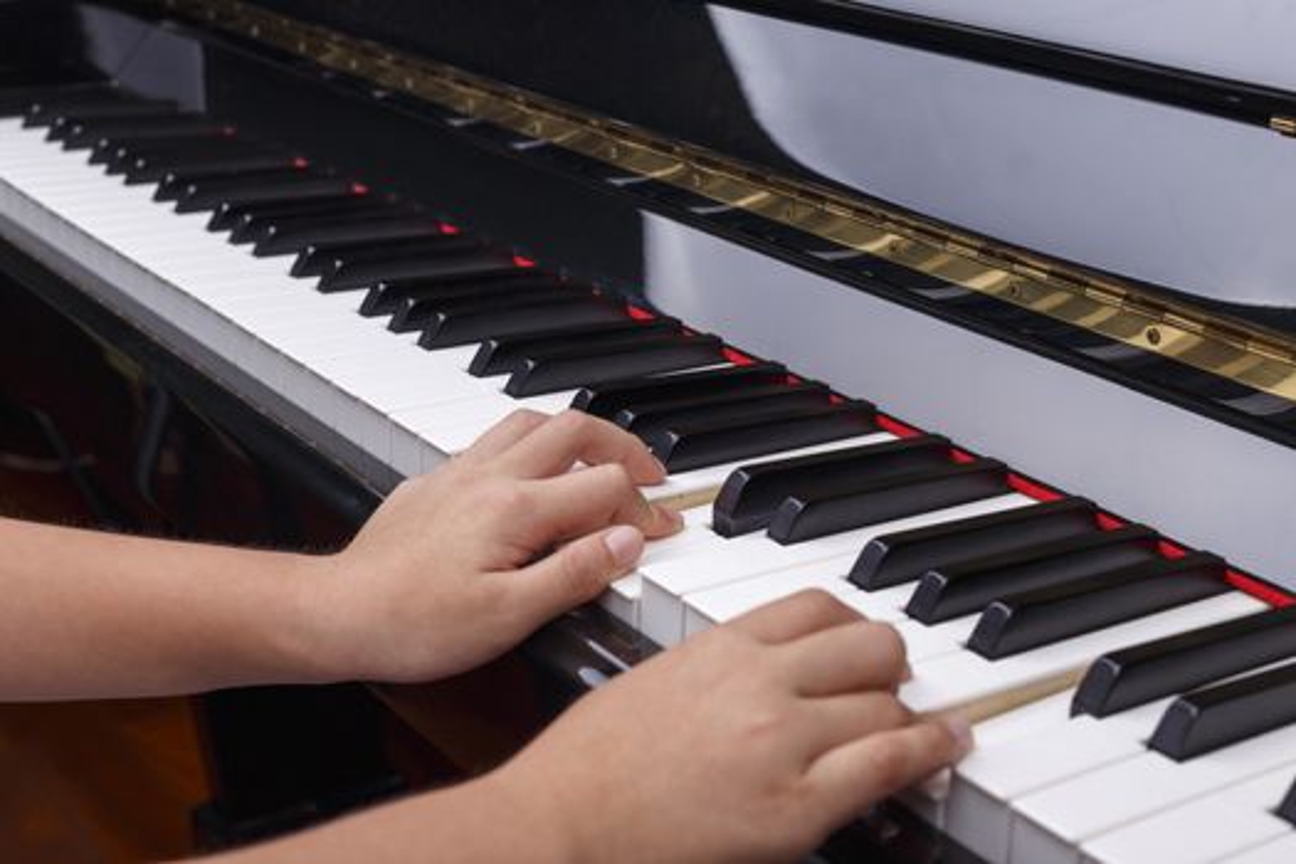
How much greater is the camera distance to the surface at (828, 225) than to the surface at (707, 551) in centimetres? Tell me briefly.
Answer:
My estimate is 17 centimeters.
How far is the black key at (1094, 603) to the white key at (768, 559) in centimetres? Tell me briefly.
Answer:
The distance is about 11 centimeters.
Please report the distance between the lens and the black key at (1094, 603). Measure in centimetres. Tell me briefly.
Answer:
100 centimeters.
From the camera, how far is the white key at (768, 559) in centimetres? Tell me briefly.
Answer:
It's about 104 centimeters away.
Can you tell how far the surface at (719, 418) is from the camera in centimetres? Tell me briefly.
Answer:
Somewhere near 116 centimeters.
